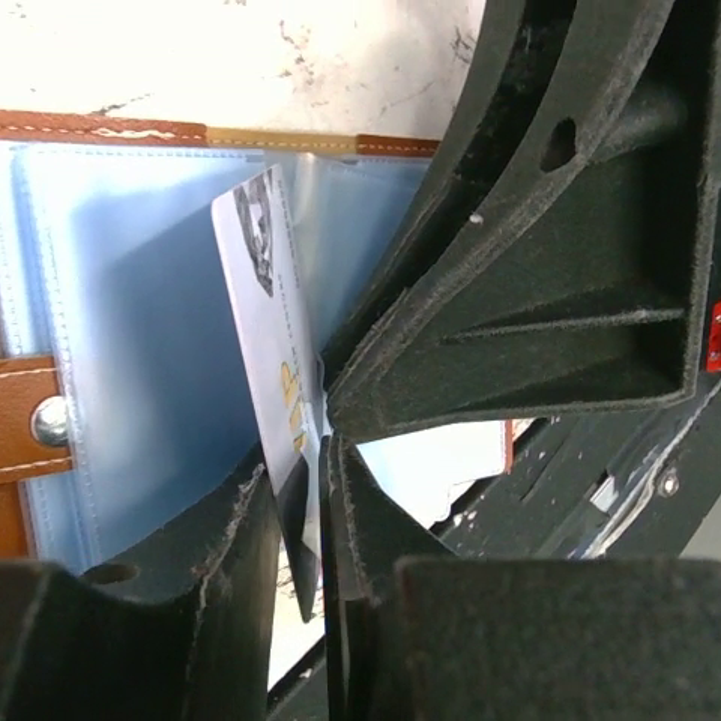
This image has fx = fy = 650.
Question: tool tip to the silvery credit card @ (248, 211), distance please
A) 57 mm B) 116 mm
Answer: A)

